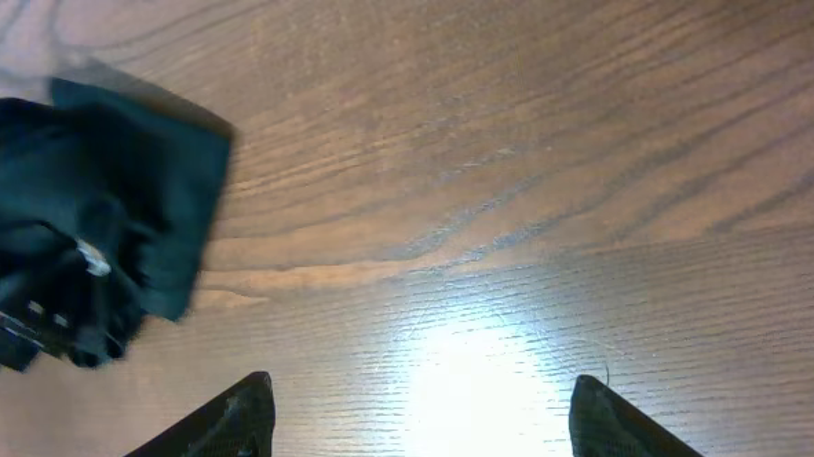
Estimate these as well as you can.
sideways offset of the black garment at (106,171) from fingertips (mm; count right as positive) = -240
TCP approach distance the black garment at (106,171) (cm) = 25
